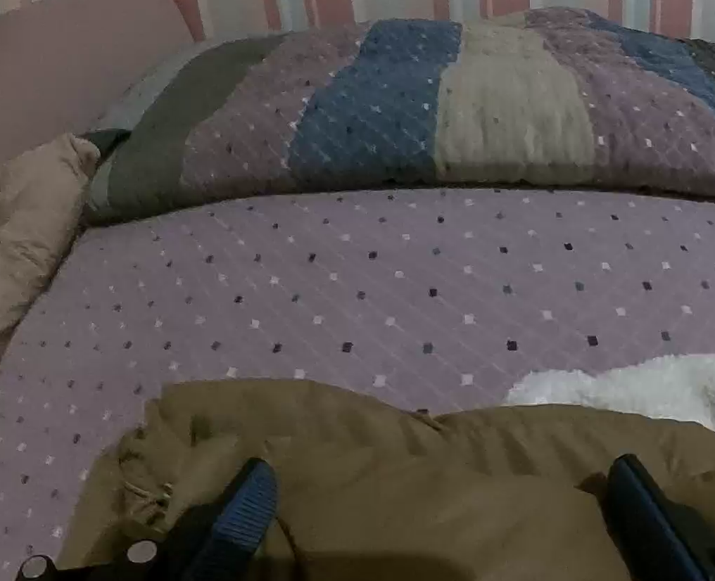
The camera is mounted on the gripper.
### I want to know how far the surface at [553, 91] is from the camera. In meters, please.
~0.404 meters

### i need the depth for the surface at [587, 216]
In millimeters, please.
~346 millimeters

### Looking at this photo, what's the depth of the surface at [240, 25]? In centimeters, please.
~123.8 centimeters

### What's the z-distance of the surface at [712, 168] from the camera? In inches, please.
~12.3 inches

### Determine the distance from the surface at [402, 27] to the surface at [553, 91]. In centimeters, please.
~39.5 centimeters

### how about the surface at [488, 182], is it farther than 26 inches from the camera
No

